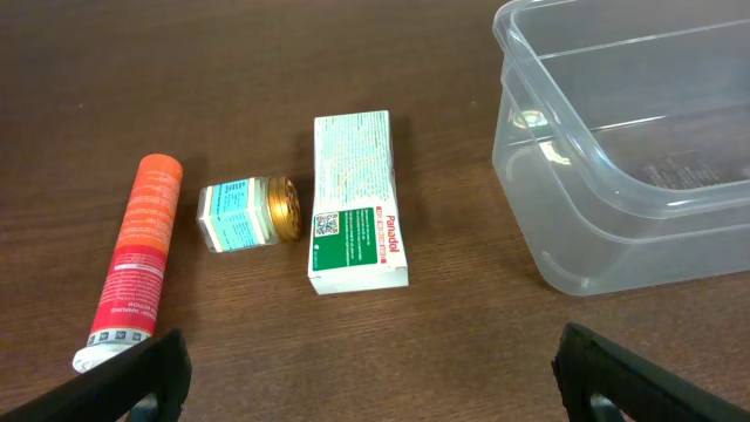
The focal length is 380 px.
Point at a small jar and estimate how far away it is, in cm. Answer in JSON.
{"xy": [249, 206], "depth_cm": 21.2}
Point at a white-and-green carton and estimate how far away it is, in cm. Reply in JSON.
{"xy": [358, 257], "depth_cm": 19.8}
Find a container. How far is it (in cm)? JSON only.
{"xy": [621, 154], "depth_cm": 25.3}
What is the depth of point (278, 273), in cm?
22.7
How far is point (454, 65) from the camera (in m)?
0.327
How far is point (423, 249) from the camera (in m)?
0.228
